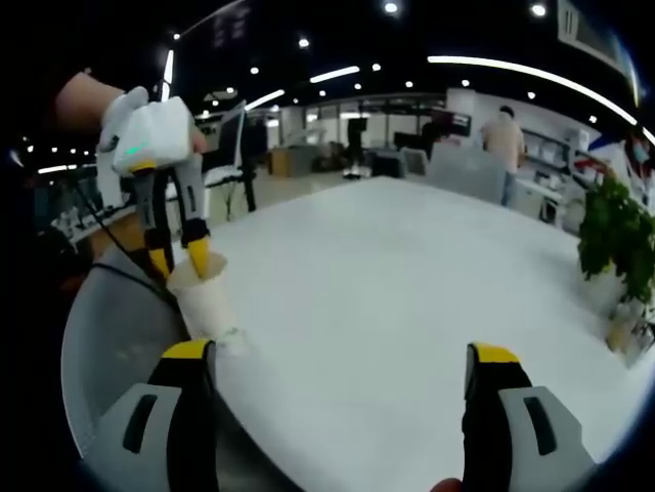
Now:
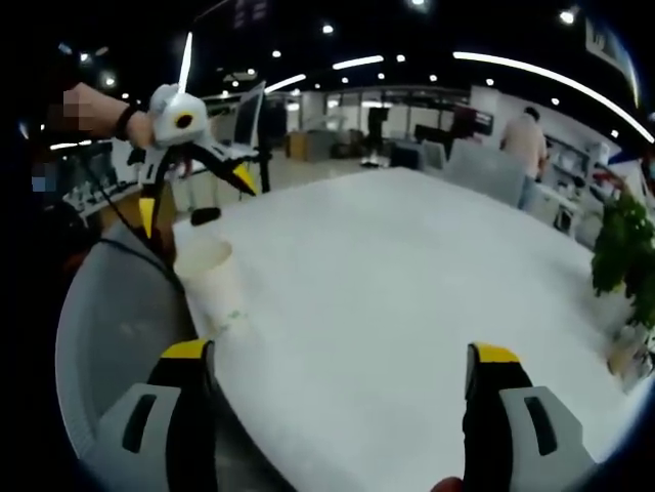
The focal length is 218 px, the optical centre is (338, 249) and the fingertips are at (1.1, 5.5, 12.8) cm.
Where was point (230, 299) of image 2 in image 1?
[227, 316]
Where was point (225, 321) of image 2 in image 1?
[223, 338]
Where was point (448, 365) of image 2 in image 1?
[445, 365]
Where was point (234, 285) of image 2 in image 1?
[230, 301]
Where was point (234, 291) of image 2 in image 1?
[230, 307]
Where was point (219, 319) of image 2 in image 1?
[217, 335]
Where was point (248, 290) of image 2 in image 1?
[242, 307]
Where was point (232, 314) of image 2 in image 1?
[230, 331]
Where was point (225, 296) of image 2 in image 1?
[222, 313]
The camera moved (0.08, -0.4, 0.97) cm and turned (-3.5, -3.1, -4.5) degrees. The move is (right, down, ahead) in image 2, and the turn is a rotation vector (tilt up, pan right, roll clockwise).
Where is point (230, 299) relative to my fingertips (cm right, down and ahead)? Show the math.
In image 1: (227, 316)
Lens distortion: too large to triangulate
Estimated depth ≈ 21.5 cm
Right of the camera ≈ -11.8 cm
Down from the camera ≈ 5.5 cm
From the fingertips = (right, down, depth) − fingertips = (-11.8, 5.5, 21.5) − (1.1, 5.5, 12.8) = (-12.9, 0.0, 8.7) cm
Between the fingers? no
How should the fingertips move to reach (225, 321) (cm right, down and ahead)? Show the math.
In image 1: (223, 338)
Lens distortion: too large to triangulate
Estimated depth ≈ 22.6 cm
Right of the camera ≈ -13.5 cm
Down from the camera ≈ 8.6 cm
From the fingertips = (right, down, depth) − fingertips = (-13.5, 8.6, 22.6) − (1.1, 5.5, 12.8) = (-14.6, 3.1, 9.8) cm
Between the fingers? no
